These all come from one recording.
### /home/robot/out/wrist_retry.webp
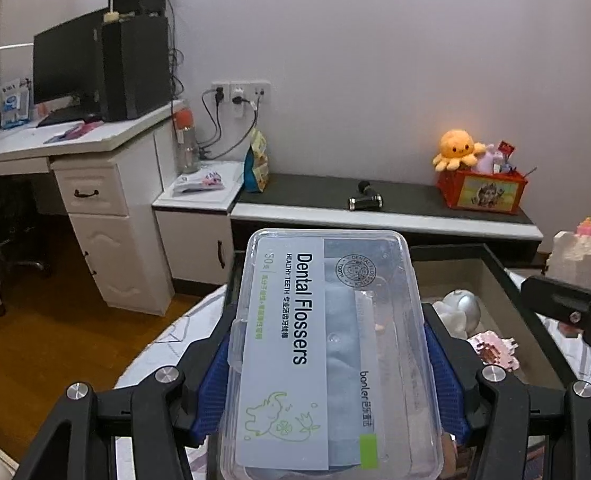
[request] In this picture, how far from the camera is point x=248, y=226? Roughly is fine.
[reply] Roughly 111 centimeters.
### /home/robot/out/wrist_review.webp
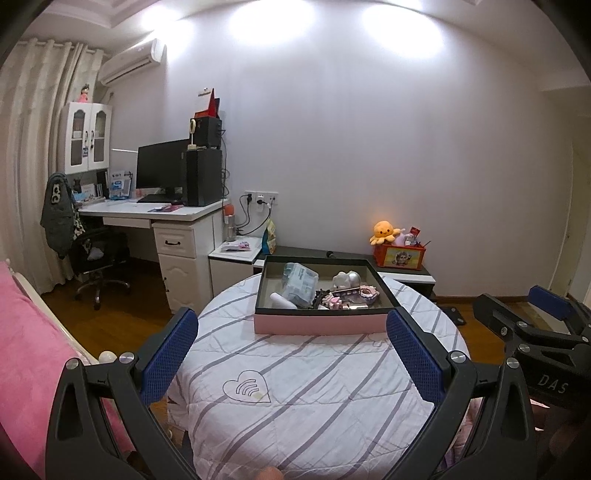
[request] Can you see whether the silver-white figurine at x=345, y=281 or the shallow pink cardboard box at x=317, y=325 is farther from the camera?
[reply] I'd go with the silver-white figurine.
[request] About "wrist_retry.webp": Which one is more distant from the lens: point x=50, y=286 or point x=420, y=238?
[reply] Point x=50, y=286, it's more distant.
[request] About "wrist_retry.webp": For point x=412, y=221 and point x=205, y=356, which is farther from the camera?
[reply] Point x=412, y=221.
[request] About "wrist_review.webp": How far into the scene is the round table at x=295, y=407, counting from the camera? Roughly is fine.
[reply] The round table at x=295, y=407 sits about 25 centimeters away.
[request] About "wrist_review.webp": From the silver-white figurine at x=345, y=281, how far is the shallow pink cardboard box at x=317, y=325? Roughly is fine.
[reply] It's about 16 centimeters.
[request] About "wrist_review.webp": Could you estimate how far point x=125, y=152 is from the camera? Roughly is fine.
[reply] It's 165 centimeters away.
